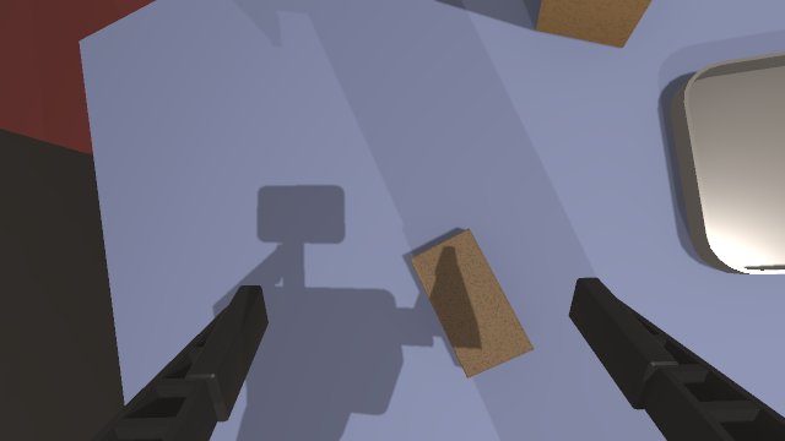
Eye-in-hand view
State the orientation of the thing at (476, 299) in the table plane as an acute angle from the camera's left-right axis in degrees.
64°
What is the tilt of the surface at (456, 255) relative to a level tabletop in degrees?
0°
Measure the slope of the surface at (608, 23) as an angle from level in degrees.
90°
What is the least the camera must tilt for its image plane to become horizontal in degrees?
16°
